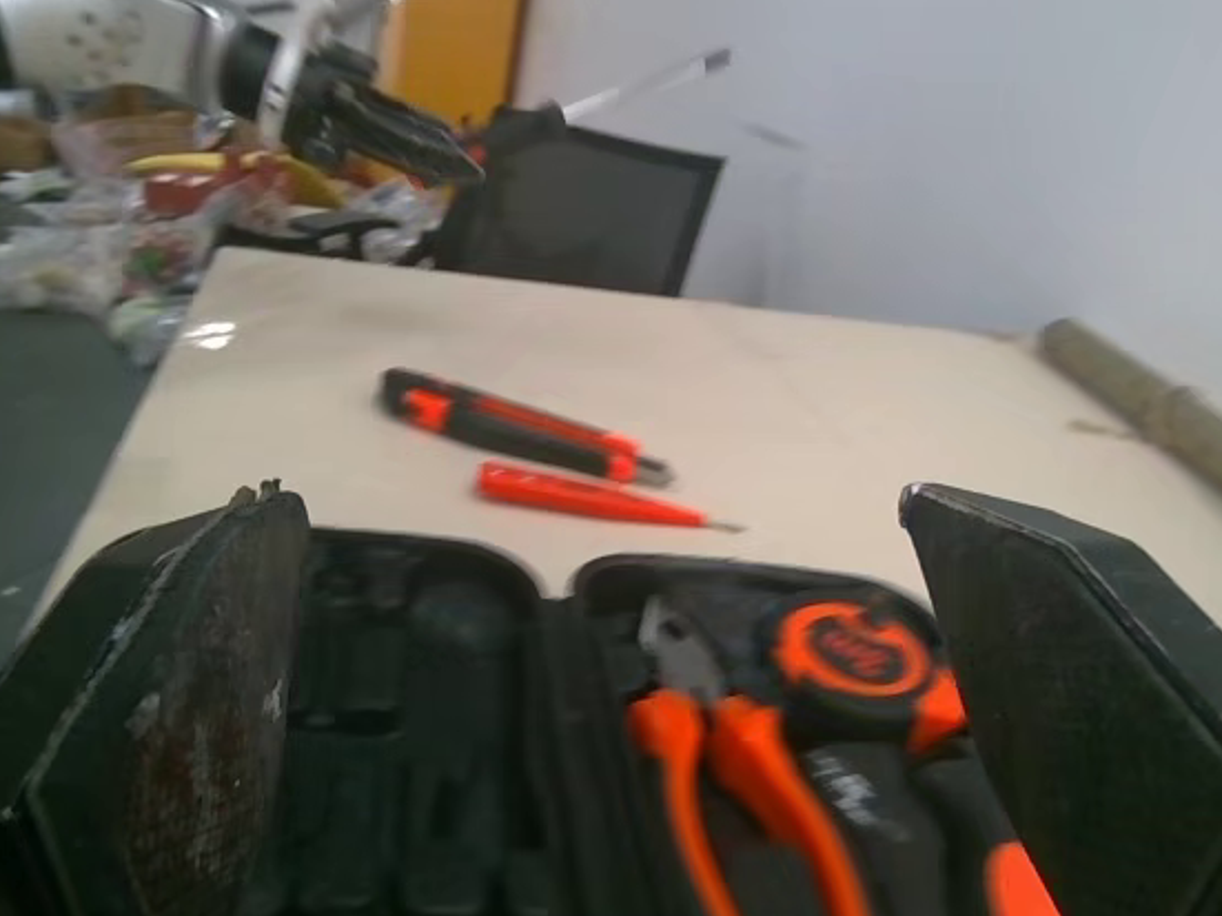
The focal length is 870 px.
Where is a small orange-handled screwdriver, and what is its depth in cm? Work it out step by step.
Position in the image: (506, 482)
Edge pixels: (481, 477), (741, 531)
Size in the image = √((741 − 481)² + (531 − 477)²) = 266 px
Actual size ≈ 12.9 cm
Distance from the camera = focal length × actual size / size in the image = 870 × 12.9 / 266 = 42.2 cm
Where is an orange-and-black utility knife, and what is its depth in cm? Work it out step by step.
Position in the image: (491, 422)
Edge pixels: (383, 389), (670, 479)
Size in the image = √((670 − 383)² + (479 − 389)²) = 301 px
Actual size ≈ 15.8 cm
Distance from the camera = focal length × actual size / size in the image = 870 × 15.8 / 301 = 45.7 cm
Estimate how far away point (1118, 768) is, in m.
0.063
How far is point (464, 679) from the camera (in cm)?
26.9
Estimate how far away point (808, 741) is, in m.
0.261
